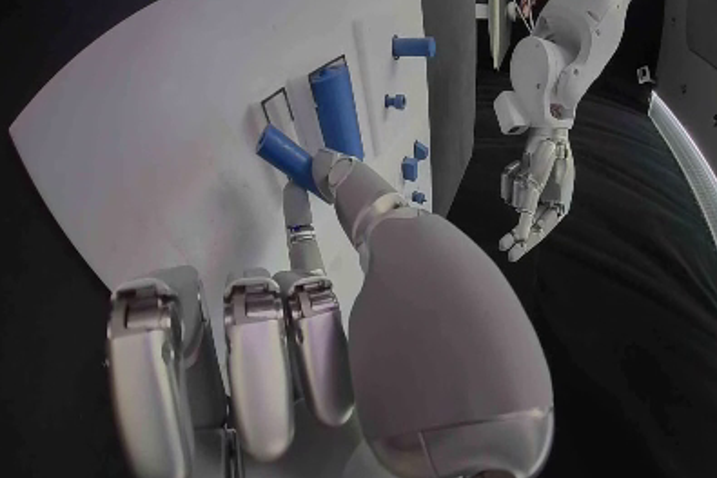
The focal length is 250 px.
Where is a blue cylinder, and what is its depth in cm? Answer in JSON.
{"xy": [331, 86], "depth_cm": 14.9}
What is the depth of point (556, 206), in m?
0.30
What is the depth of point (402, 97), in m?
0.24
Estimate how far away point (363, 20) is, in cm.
19.6
